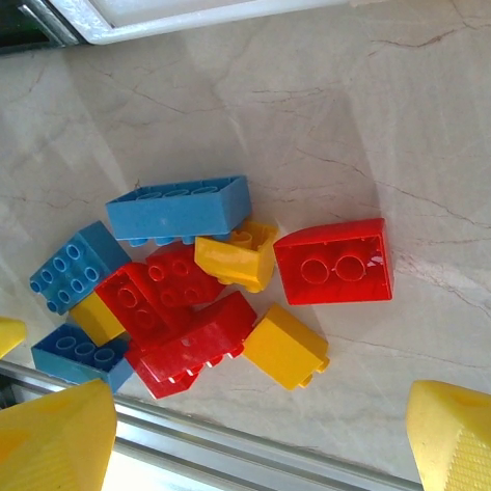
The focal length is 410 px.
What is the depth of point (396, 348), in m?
0.210
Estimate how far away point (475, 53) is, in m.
0.149
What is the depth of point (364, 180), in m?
0.181
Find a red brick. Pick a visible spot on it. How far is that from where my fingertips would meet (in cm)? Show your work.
Where the fingertips would meet: pixel (259, 404), depth ≈ 9.3 cm
Red brick: pixel (332, 263), depth ≈ 18.1 cm
Forward = object depth - fingertip depth = 18.1 - 9.3 = 8.8 cm
Right of the fingertips ≈ 3.4 cm
Down from the fingertips ≈ -3.0 cm
Total distance = √(forward² + right² + down²) = √(8.8² + 3.4² + (-3.0)²) = 9.9 cm
